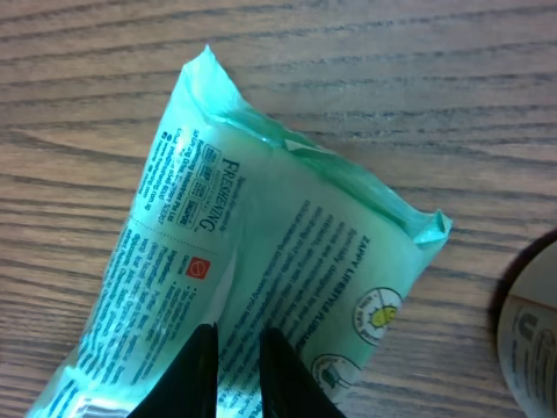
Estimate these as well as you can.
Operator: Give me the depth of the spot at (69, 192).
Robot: It's 0.118 m away.
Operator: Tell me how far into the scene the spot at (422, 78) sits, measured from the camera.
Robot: Maybe 0.110 m.
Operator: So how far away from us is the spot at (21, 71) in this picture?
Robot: Roughly 0.115 m.
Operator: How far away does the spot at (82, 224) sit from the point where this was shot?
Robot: 0.119 m.
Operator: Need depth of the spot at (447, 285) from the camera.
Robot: 0.115 m.
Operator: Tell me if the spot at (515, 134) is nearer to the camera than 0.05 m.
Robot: no
